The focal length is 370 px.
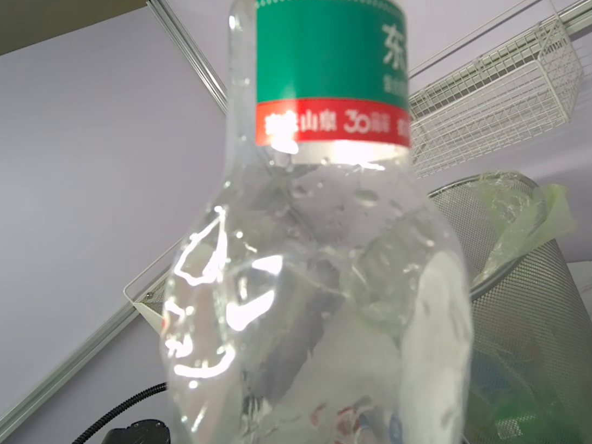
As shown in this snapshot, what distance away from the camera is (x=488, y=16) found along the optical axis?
522 mm

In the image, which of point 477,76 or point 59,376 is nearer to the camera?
point 477,76

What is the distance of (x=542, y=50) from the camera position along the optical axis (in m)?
0.49

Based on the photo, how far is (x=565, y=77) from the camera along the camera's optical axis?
1.652 feet

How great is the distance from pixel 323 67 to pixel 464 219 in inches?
21.73

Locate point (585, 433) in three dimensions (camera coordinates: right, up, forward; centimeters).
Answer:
(32.7, -22.1, 41.3)

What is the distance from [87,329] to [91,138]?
1.241 ft

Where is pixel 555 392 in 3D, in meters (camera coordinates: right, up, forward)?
(0.282, -0.172, 0.398)

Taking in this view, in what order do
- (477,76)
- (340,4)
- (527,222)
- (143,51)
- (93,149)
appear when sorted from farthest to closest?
1. (143,51)
2. (93,149)
3. (477,76)
4. (527,222)
5. (340,4)

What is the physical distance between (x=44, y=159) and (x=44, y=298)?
0.26 meters

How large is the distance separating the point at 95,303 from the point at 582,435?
82.0 centimetres

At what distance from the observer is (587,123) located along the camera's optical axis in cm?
53.7

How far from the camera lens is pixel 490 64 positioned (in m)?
0.55

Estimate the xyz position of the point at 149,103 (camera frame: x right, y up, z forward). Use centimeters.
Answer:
(-35.9, 27.7, 91.0)

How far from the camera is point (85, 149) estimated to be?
2.677 ft

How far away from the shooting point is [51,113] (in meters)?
0.79

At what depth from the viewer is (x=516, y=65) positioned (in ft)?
1.74

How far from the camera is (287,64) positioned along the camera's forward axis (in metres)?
0.06

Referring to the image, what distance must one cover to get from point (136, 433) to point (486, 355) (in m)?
0.37

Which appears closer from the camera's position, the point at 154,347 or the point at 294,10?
the point at 294,10

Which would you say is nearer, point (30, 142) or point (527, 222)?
point (527, 222)

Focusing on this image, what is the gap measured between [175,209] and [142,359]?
31.3 cm

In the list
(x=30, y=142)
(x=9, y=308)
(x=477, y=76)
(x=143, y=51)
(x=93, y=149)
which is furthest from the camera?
(x=143, y=51)
